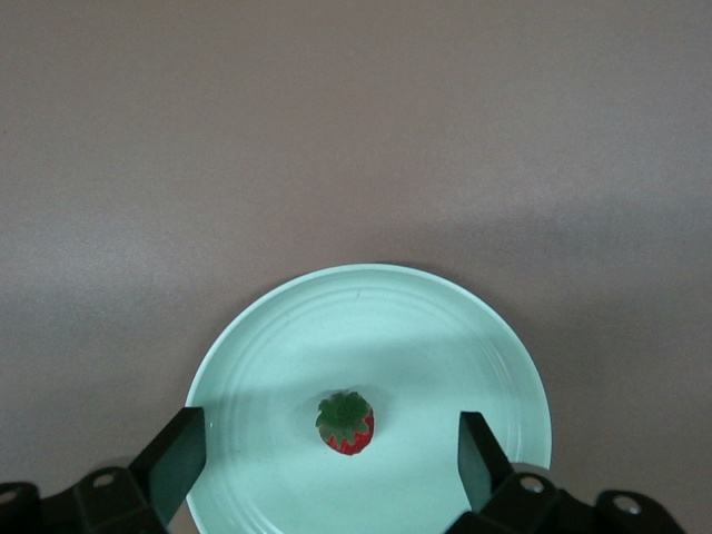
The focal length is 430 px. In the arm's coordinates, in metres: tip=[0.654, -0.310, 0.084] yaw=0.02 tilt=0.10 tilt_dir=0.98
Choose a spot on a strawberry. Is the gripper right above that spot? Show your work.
Strawberry: at (345, 422)
Going straight down, the gripper lands at: (333, 378)
Gap right in the image ≈ 0.006 m
Gap up in the image ≈ -0.016 m
Image right, in the arm's axes = (cos(yaw), sin(yaw)) = (cos(0.02), sin(0.02)) = (1.000, 0.020)
Image up, in the arm's axes = (-sin(yaw), cos(yaw)) = (-0.020, 1.000)
Move = gap right × image right + gap up × image up = 0.006 × (1.000, 0.020) + (-0.016) × (-0.020, 1.000) = (0.006, -0.016) m
New position = tip + move = (0.654, -0.310) + (0.006, -0.016) = (0.660, -0.326) m
Length of the move = √(0.006² + (-0.016)²) = 0.017 m
Lined up (within 0.02 m)? 0.017 < 0.02, so yes
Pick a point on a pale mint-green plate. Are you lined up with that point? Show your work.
Pale mint-green plate: at (389, 333)
Going straight down, the gripper lands at: (333, 378)
Gap right in the image ≈ 0.033 m
Gap up in the image ≈ 0.026 m
Image right, in the arm's axes = (cos(yaw), sin(yaw)) = (cos(0.02), sin(0.02)) = (1.000, 0.020)
Image up, in the arm's axes = (-sin(yaw), cos(yaw)) = (-0.020, 1.000)
Move = gap right × image right + gap up × image up = 0.033 × (1.000, 0.020) + 0.026 × (-0.020, 1.000) = (0.032, 0.027) m
New position = tip + move = (0.654, -0.310) + (0.032, 0.027) = (0.686, -0.283) m
Length of the move = √(0.032² + 0.027²) = 0.042 m
Lined up (within 0.02 m)? 0.042 ≥ 0.02, so no
